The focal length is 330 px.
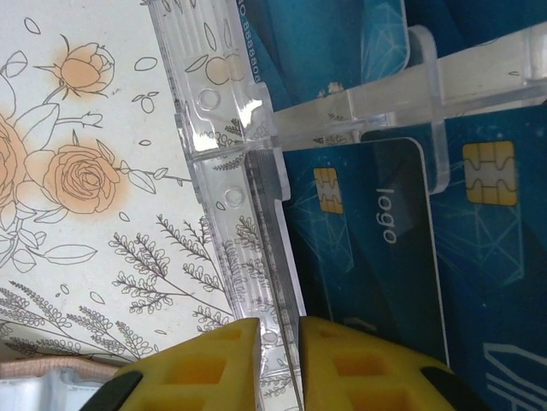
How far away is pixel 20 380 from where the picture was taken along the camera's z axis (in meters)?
0.13

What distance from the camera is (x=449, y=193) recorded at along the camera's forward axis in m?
0.06

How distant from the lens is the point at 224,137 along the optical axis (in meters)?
0.12

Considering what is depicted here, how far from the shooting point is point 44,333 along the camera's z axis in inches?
5.44

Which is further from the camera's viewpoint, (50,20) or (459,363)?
(50,20)

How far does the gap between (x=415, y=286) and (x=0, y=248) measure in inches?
5.93

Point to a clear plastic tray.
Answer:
(232,145)

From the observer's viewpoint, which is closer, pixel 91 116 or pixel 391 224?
pixel 391 224

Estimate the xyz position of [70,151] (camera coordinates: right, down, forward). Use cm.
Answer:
(-7.6, -2.0, 12.3)

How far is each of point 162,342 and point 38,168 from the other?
0.277 ft

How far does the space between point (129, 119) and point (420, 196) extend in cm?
10.4

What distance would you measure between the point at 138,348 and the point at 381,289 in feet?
0.37

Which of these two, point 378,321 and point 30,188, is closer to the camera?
point 378,321

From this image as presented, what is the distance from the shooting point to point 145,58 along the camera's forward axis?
11.7 cm

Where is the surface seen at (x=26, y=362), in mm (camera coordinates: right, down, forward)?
(-100, 63, 132)

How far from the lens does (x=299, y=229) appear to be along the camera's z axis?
94mm

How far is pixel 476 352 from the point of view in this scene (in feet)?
0.20

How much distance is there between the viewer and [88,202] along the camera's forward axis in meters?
0.13
